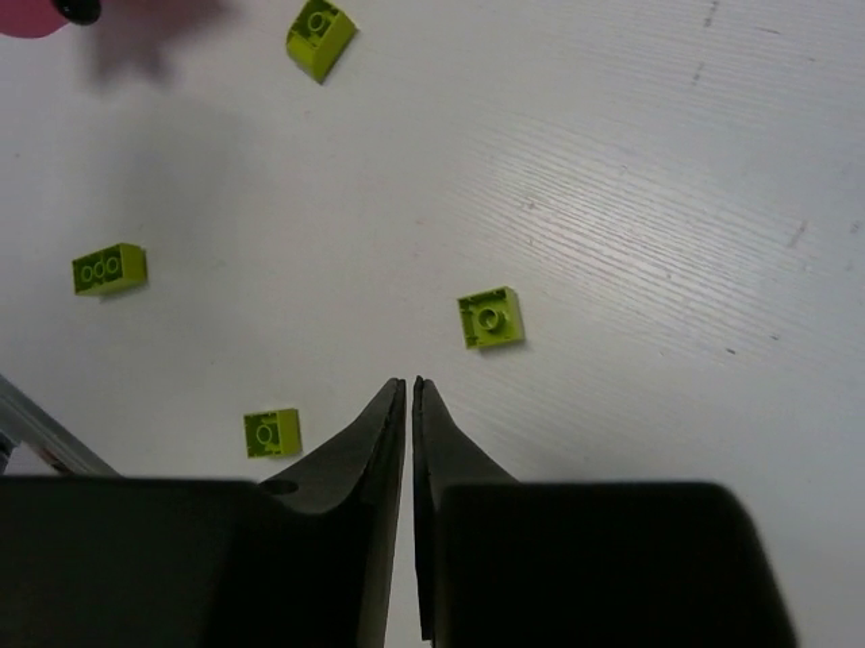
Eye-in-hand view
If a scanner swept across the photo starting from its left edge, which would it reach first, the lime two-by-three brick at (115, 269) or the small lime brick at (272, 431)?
the lime two-by-three brick
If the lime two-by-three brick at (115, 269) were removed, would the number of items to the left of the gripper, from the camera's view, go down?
yes
